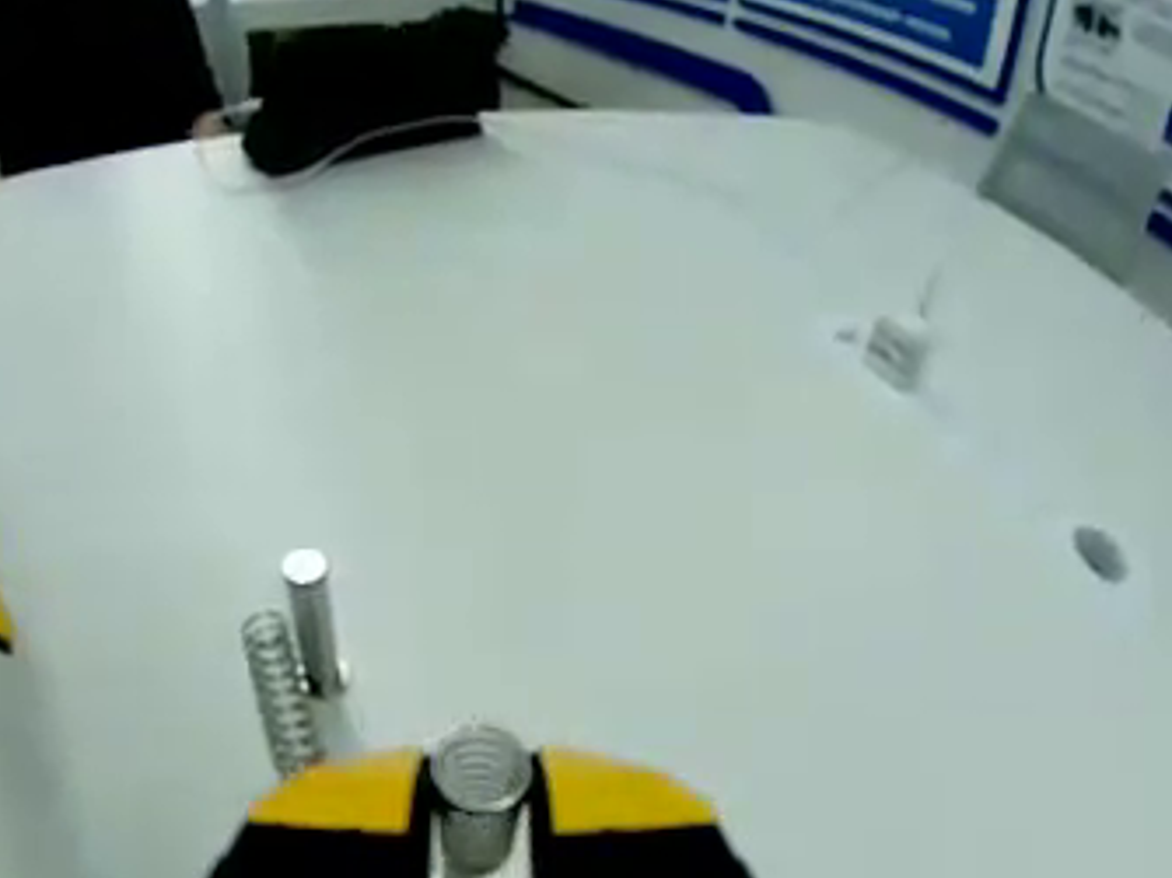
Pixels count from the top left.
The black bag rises eleven centimetres from the table.
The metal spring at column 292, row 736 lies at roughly twenty centimetres from the camera.
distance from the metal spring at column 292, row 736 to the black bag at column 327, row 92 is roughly fifty centimetres
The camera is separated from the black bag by fifty-four centimetres.
